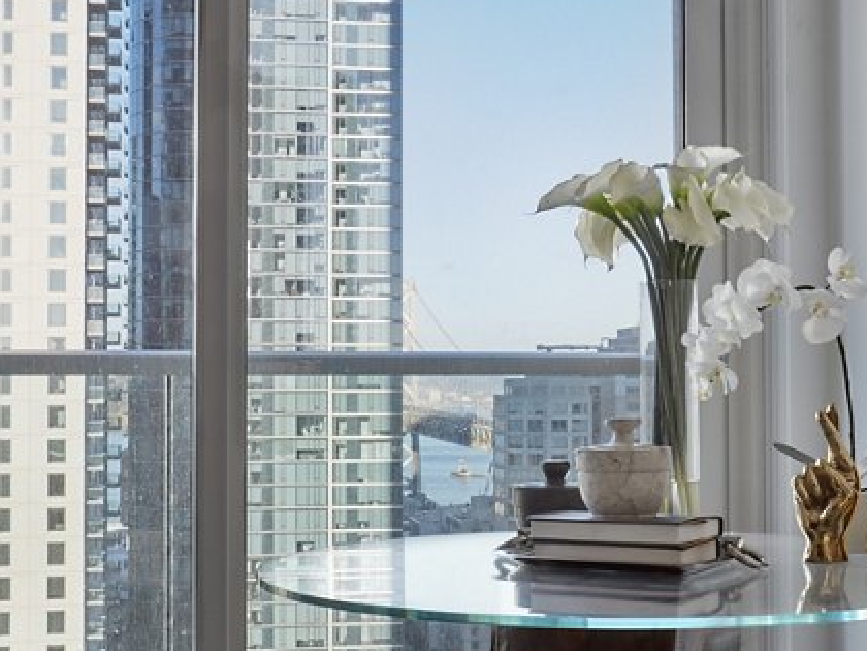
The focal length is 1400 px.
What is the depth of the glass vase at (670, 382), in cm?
194.3
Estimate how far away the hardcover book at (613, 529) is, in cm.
172.8
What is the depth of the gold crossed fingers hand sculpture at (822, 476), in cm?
193.6
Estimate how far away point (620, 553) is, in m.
1.725
